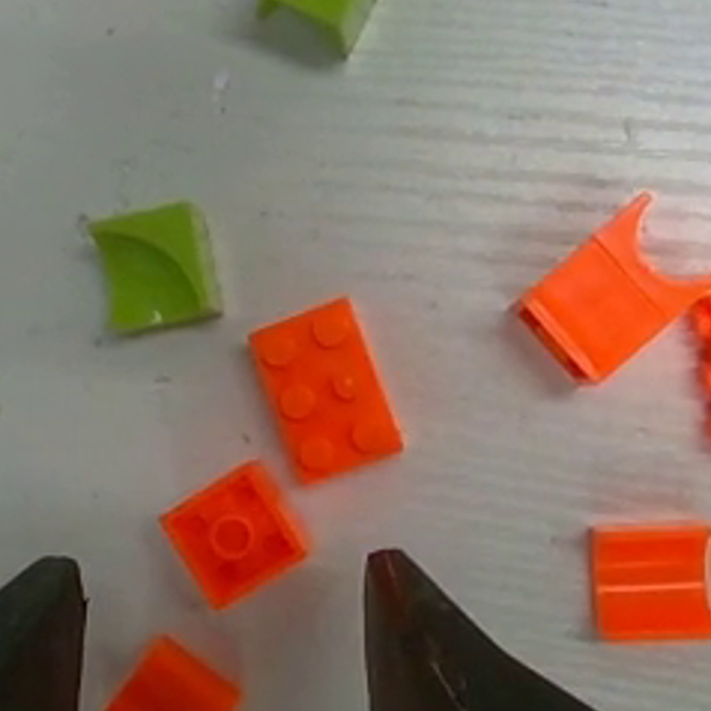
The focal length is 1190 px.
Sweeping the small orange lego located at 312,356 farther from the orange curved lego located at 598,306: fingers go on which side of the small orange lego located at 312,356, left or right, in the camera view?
Right
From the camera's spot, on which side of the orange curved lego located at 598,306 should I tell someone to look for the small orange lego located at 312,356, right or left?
Left
